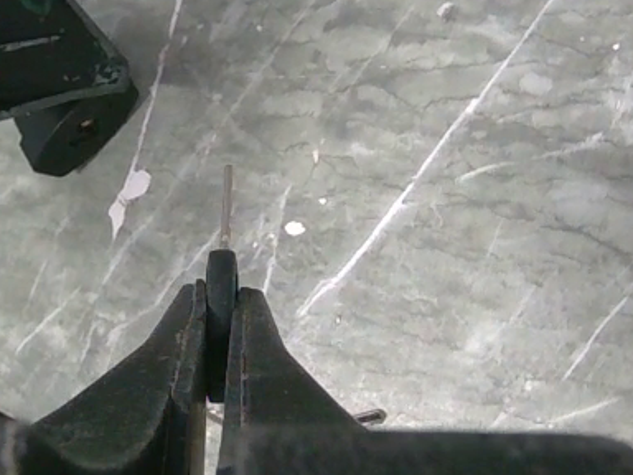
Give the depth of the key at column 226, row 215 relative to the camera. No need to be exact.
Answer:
28 centimeters
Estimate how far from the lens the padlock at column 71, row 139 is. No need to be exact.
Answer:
30 centimeters
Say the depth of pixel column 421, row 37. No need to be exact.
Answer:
25 centimeters
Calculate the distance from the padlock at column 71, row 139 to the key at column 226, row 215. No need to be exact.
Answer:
8 centimeters
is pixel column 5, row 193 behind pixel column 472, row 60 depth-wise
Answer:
yes
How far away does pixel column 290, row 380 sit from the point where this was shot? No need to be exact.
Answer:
9 centimeters
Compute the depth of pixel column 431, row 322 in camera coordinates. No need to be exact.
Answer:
25 centimeters
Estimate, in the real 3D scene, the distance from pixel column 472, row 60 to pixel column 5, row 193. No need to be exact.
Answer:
23 centimeters
